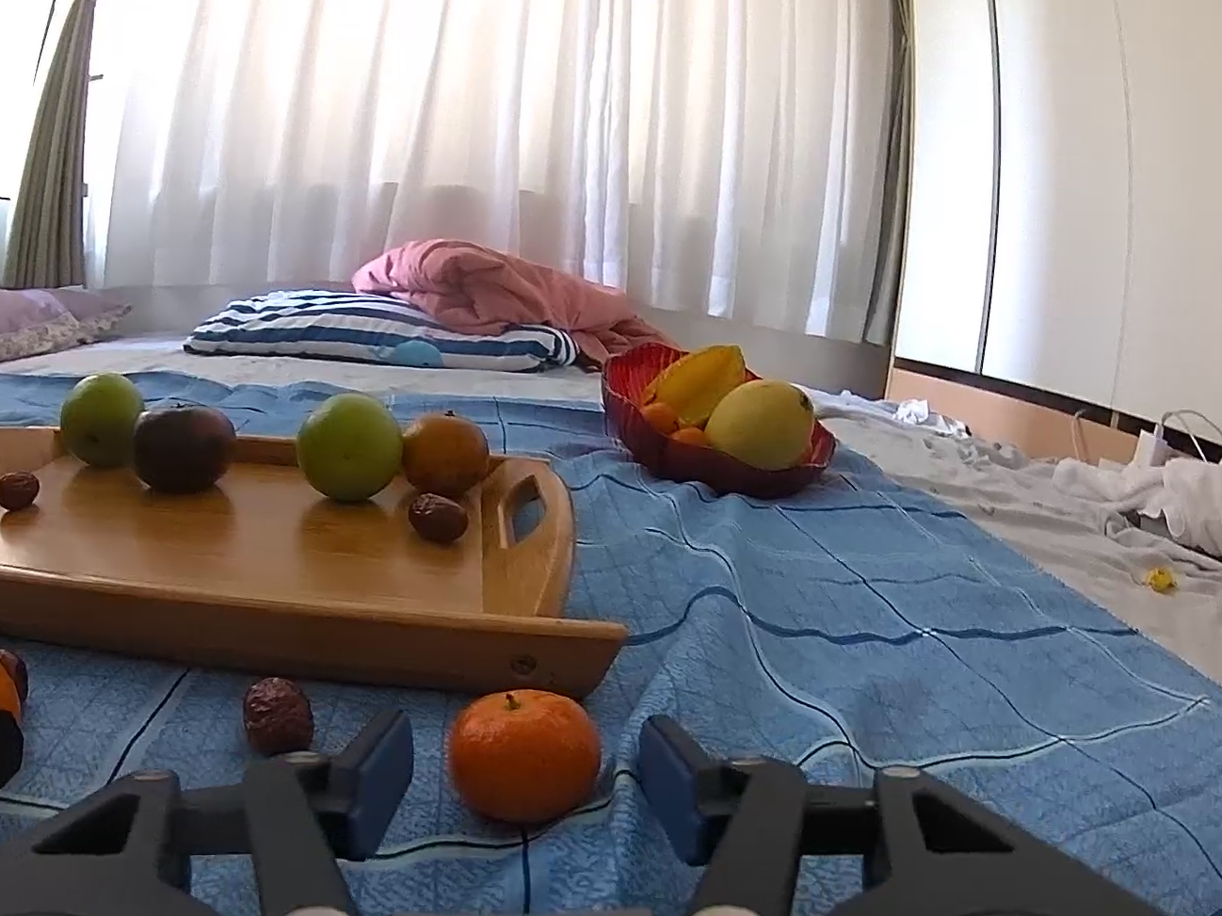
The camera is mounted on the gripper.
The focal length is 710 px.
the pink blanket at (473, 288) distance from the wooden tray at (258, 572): 103.4 centimetres.
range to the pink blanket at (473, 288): 119.2 centimetres.
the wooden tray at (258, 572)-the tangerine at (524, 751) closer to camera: The tangerine.
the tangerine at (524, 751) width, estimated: 3.6 centimetres.
